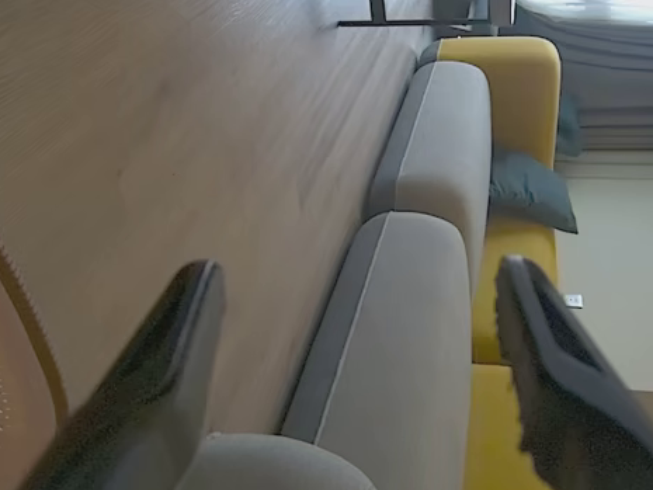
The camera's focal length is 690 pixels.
- Range to the spot at pixel 49,108?
- Roughly 0.73 m.
- How far is the spot at pixel 634,211 from the spot at pixel 648,225?
- Around 0.12 m, point to point.
- How much farther than the spot at pixel 252,18 is the spot at pixel 634,211 from the camera?
- Looks like 2.26 m.
- Estimate the camera's range to the spot at pixel 204,35.
- The spot at pixel 204,35 sits about 1.05 m away.
- What's the depth of the spot at pixel 648,225 in this frame?
- 3.38 m from the camera.
- depth of the spot at pixel 457,465
- Roughly 1.56 m from the viewpoint.
- Report the depth value at the spot at pixel 135,0.
- 0.86 m.
